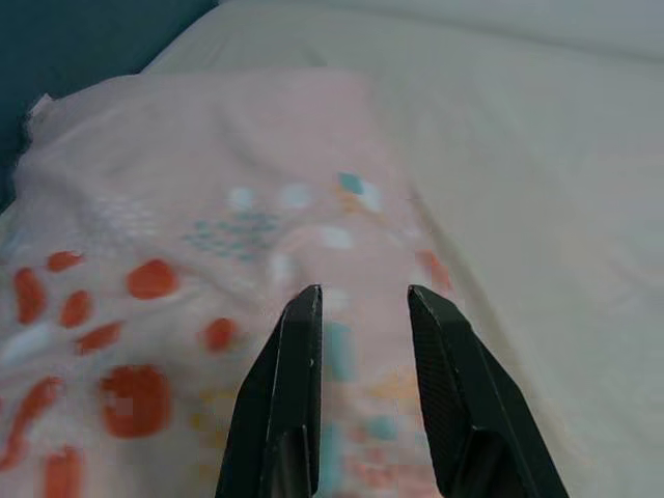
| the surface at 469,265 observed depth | 43.5 centimetres |
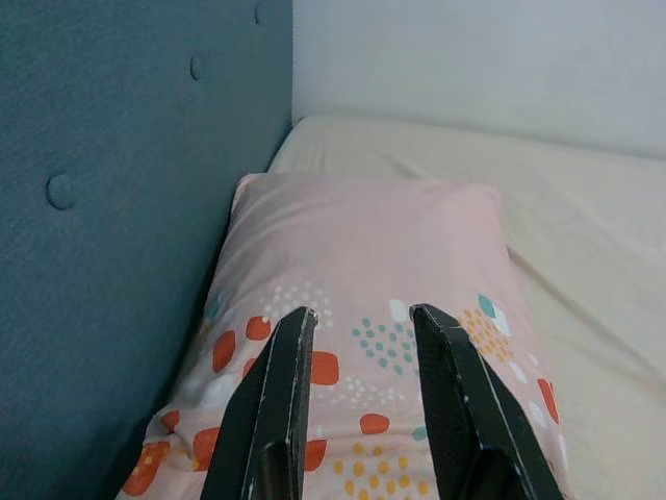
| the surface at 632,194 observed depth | 78.9 centimetres |
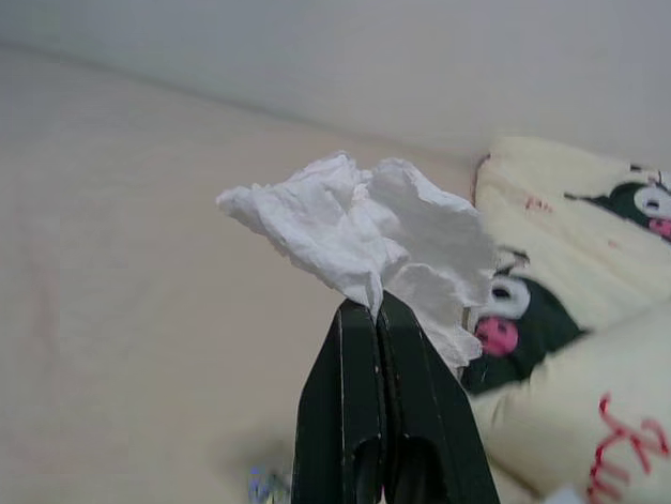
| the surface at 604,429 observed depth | 30.6 centimetres |
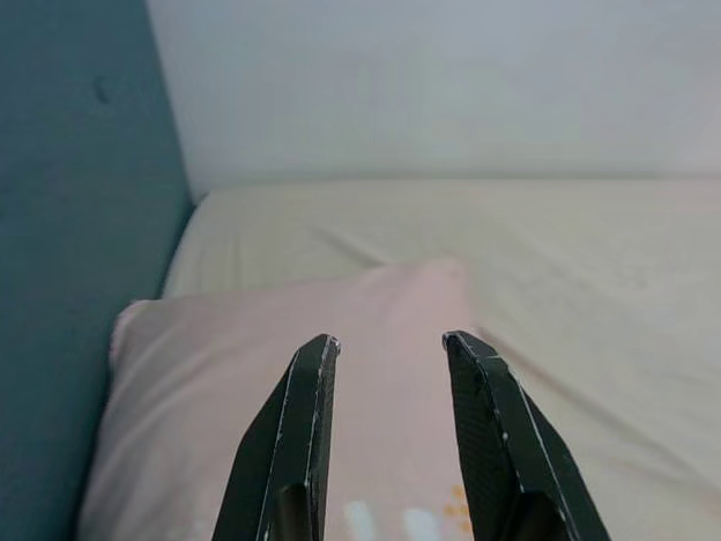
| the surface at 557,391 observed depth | 51.7 centimetres |
